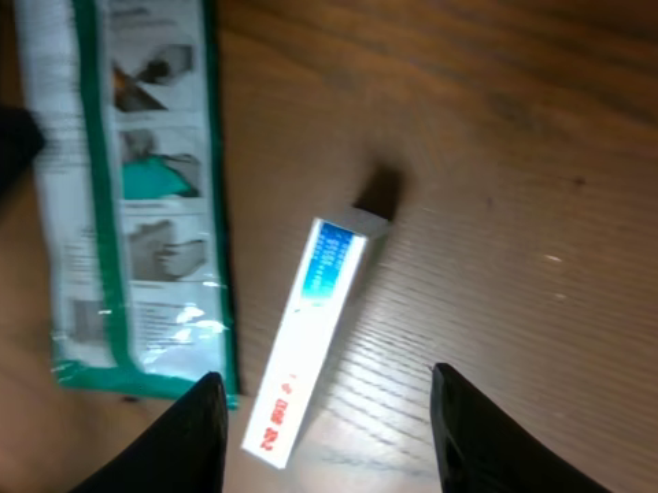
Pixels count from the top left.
depth excess of the spot at pixel (34, 30) over the spot at pixel (421, 45) (cm):
5.1
depth margin the spot at pixel (266, 100) over the spot at pixel (580, 273) (cm):
3.2
the spot at pixel (524, 199) distance from viewpoint (cm):
20.4
depth to the spot at pixel (443, 69) (cm):
20.6
the spot at pixel (230, 207) depth (from camera) (cm):
25.1
